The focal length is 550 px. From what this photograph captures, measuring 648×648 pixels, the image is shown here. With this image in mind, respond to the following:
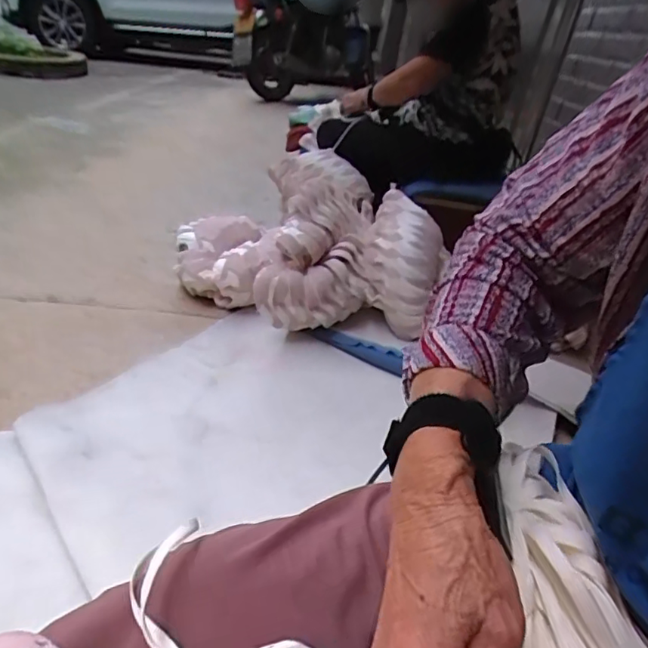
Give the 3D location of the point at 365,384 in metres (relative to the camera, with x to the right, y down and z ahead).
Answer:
(0.086, 0.125, 1.133)

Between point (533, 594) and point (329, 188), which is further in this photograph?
point (329, 188)

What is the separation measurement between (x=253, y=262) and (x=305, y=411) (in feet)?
1.61

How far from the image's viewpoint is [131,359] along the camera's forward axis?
1.20m

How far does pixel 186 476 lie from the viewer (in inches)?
34.75

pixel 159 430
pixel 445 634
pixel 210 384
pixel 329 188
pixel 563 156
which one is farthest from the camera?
pixel 329 188

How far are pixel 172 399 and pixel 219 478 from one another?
0.21 meters

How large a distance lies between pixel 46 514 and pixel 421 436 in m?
0.70

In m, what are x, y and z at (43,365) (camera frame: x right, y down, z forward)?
(-0.596, 0.087, 1.169)

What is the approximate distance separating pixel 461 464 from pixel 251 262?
118.0cm

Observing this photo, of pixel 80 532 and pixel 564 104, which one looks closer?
pixel 80 532

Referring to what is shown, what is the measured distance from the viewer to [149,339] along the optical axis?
4.115ft

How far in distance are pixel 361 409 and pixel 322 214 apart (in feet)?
1.68

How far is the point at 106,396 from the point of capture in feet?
3.30

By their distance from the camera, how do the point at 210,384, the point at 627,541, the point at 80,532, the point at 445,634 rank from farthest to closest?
the point at 210,384 → the point at 80,532 → the point at 627,541 → the point at 445,634

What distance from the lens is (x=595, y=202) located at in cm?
29.7

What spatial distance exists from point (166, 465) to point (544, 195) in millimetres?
747

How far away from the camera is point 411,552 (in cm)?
24.7

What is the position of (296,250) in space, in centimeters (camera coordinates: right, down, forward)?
(-6.3, -16.9, 125.9)

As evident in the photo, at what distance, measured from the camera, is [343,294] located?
1.29 m

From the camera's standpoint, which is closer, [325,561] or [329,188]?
[325,561]

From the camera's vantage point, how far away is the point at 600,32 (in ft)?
5.07

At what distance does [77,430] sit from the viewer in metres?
0.91
